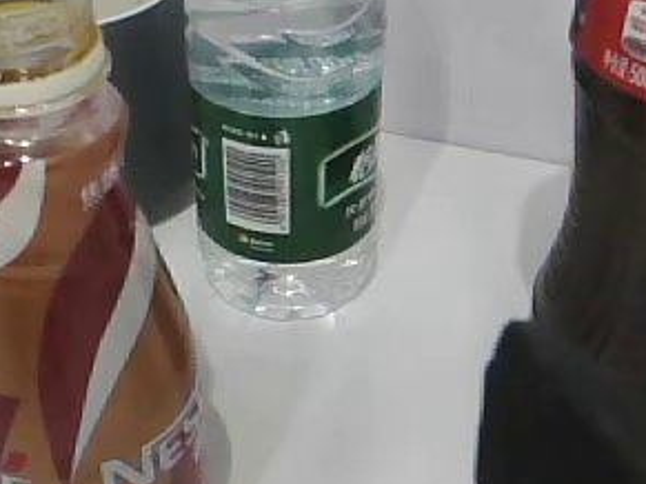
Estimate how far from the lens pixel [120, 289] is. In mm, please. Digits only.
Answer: 207
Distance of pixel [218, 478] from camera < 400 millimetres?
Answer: Yes
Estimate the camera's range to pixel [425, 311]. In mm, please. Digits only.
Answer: 350
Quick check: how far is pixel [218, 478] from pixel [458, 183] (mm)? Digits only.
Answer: 161
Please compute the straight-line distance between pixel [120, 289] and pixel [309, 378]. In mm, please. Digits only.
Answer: 126
